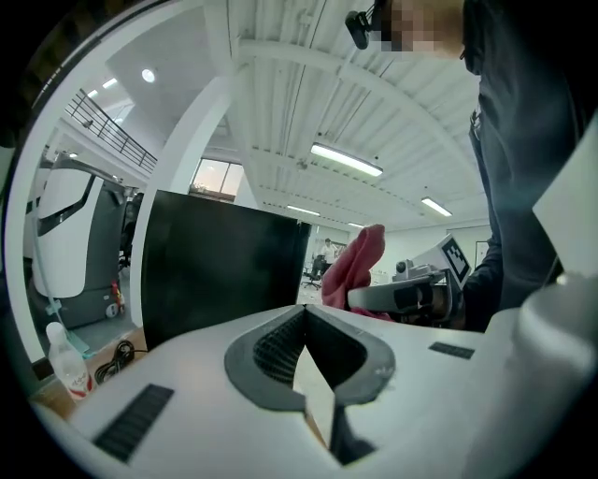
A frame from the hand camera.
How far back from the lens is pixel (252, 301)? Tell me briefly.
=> Pixel (252, 301) sits 12.3 in from the camera.
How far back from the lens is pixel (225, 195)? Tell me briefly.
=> Pixel (225, 195) sits 245.5 in from the camera.
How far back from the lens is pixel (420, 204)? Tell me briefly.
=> Pixel (420, 204) sits 127.3 in from the camera.
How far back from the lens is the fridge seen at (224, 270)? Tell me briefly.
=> The fridge seen at (224, 270) sits 11.5 in from the camera.
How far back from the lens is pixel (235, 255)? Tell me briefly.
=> Pixel (235, 255) sits 11.7 in from the camera.
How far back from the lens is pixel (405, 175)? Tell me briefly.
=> Pixel (405, 175) sits 92.3 in from the camera.
